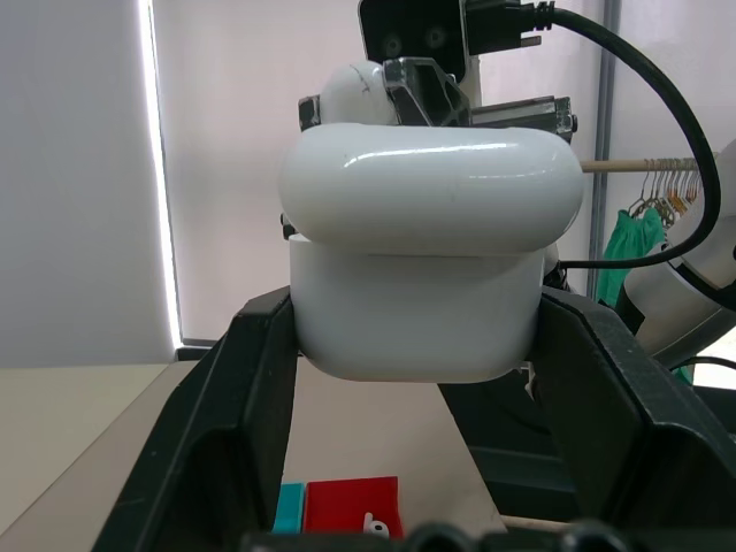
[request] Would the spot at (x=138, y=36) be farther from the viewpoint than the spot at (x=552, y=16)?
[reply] Yes.
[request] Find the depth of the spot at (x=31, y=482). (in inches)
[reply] 16.6
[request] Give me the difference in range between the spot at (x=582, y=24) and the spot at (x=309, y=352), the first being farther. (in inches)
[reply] 2.7
